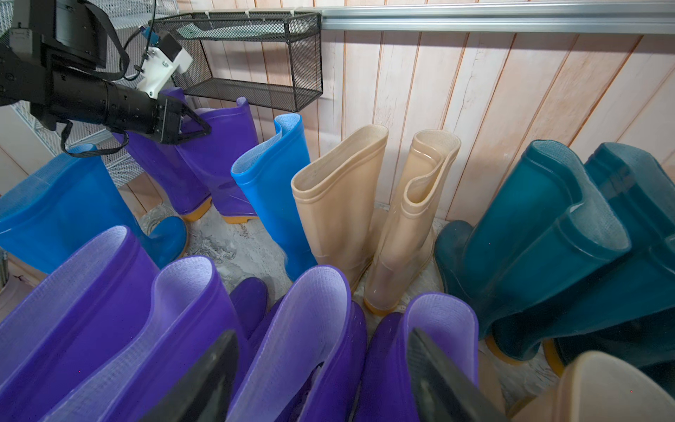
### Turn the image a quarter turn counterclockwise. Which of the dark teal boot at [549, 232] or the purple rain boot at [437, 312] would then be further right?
the purple rain boot

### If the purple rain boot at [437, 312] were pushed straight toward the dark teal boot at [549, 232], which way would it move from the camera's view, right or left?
right

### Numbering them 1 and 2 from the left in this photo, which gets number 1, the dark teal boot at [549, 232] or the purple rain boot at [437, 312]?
the purple rain boot

